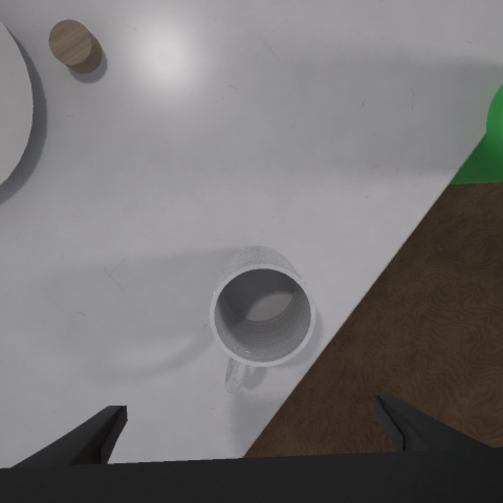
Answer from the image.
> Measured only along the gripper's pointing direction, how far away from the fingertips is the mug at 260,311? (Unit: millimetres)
Still 183 mm.
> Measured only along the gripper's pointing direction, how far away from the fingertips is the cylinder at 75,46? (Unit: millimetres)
Still 161 mm.
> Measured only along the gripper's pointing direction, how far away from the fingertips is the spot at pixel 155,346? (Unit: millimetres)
Still 189 mm.
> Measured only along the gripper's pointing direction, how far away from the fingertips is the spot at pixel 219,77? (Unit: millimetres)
Still 182 mm.
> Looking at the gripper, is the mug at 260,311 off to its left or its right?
That's right.
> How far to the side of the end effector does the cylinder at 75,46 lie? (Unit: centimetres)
Estimate: 12.2 cm to the left.
